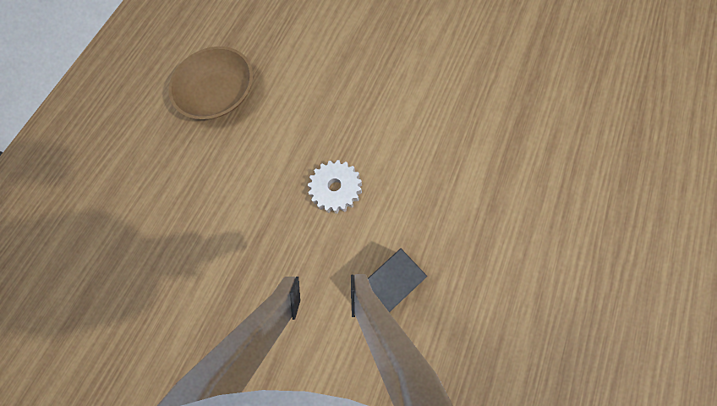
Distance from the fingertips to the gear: 143 millimeters.
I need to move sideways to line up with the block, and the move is 45 millimeters right.
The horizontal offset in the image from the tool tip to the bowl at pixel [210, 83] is 128 millimeters left.
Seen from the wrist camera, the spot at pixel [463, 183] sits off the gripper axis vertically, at 28 millimeters up.
